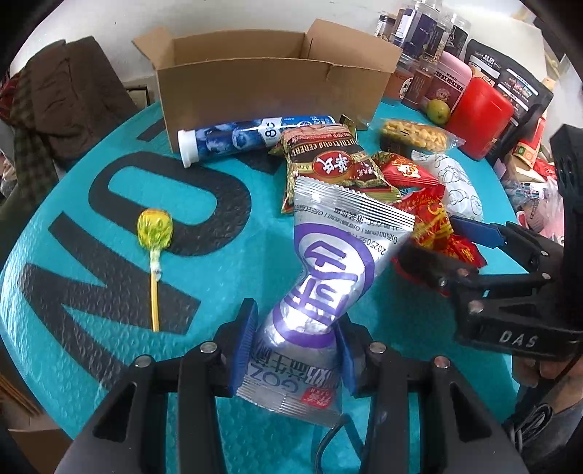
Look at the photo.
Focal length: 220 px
From this vantage point, how far off is the teal mat at (109, 226), in centimeters? -> 13.0
From this vantage point, how far off is the point at (345, 337), in centimeters? -> 8.2
From this vantage point, how far off is the point at (259, 436), in centimeters? -> 8.9
From this vantage point, how far off is the open cardboard box at (270, 88), in centimeters? -> 14.9
From this vantage point, how far off is the point at (294, 272), in centimeters? -> 13.9
From this vantage point, how far off is the point at (404, 184), in centimeters? -> 15.1
Estimate depth: the point at (306, 80). Report lengths in centimeters. -> 15.1
How do the point at (134, 110) and the point at (192, 113) compare, which is closer to the camera? -> point at (192, 113)
